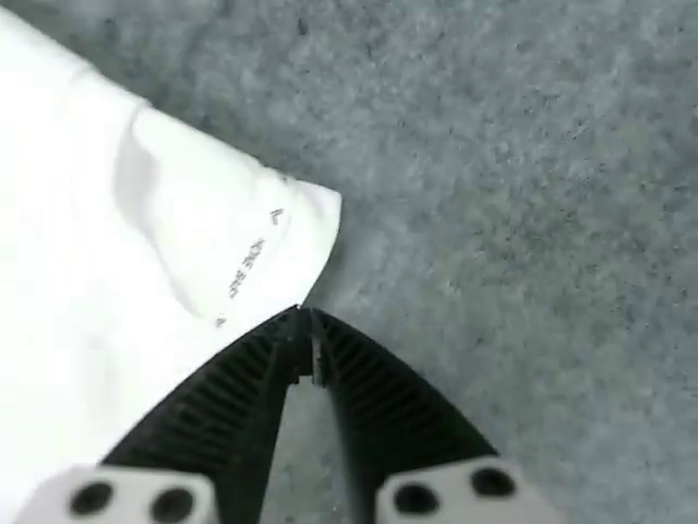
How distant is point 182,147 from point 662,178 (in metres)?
0.161

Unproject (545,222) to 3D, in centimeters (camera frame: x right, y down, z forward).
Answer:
(7.2, -1.2, 17.7)

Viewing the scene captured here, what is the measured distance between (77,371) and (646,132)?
0.223 metres

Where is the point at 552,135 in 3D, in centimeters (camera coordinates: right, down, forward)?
(6.9, -4.0, 16.5)

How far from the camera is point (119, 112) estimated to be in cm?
14.1

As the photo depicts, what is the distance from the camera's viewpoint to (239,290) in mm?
163

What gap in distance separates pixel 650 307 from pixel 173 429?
0.601ft

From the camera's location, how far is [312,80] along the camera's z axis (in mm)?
154

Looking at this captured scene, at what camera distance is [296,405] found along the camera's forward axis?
0.681 feet

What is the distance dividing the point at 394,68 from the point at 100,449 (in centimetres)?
18.4

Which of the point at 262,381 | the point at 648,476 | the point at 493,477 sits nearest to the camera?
the point at 493,477

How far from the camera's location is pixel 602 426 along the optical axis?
0.218 metres

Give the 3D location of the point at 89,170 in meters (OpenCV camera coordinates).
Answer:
(-0.075, -0.025, 0.148)

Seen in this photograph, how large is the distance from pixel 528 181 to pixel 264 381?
4.59 inches

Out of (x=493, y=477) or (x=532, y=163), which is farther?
(x=532, y=163)

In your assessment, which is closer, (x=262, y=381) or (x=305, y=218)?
(x=262, y=381)

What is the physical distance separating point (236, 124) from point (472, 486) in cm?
12.4

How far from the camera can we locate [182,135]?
146 mm

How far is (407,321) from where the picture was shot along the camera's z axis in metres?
0.192

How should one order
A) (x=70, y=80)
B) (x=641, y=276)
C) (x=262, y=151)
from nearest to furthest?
(x=70, y=80), (x=262, y=151), (x=641, y=276)

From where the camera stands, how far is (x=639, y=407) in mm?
215

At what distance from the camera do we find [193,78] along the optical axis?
0.152 m

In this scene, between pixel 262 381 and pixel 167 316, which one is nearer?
pixel 262 381
